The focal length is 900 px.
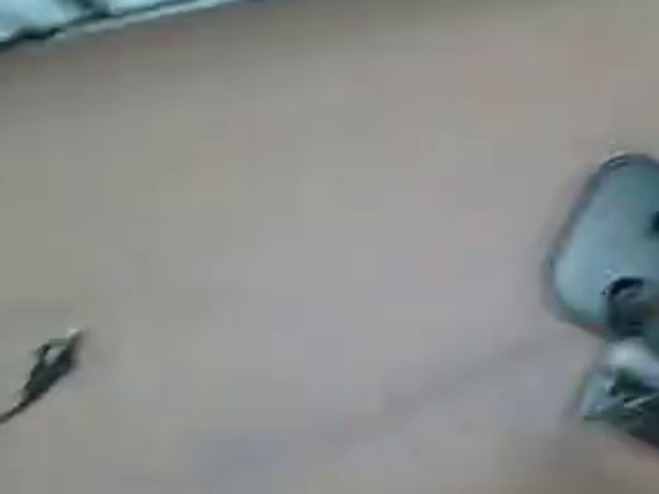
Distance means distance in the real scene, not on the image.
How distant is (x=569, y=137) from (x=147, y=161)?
0.289 m

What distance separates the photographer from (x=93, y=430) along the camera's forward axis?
63.7 cm

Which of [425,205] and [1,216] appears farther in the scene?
[1,216]

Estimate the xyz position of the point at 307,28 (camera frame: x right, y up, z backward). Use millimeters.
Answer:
(-12, 148, -655)

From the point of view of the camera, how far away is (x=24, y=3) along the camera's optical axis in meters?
0.685

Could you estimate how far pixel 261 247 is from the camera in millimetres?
637

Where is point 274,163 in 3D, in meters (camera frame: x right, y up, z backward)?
(-0.034, 0.055, -0.644)

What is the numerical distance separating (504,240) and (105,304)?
275 millimetres

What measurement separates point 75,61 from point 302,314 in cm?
23.3

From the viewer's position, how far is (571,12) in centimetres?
62.8

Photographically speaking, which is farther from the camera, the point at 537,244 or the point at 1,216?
the point at 1,216

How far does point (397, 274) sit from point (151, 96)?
20.8 centimetres

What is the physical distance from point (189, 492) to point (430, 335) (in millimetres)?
196

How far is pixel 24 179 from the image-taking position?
2.196 ft

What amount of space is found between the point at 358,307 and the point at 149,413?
15.9cm

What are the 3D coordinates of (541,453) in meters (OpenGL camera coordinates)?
(0.143, -0.139, -0.586)

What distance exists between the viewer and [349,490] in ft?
1.979

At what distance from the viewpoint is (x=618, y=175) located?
0.589 m

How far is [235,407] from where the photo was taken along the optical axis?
2.047 feet

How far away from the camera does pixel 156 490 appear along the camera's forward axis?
2.047 feet

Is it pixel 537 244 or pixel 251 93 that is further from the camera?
pixel 251 93
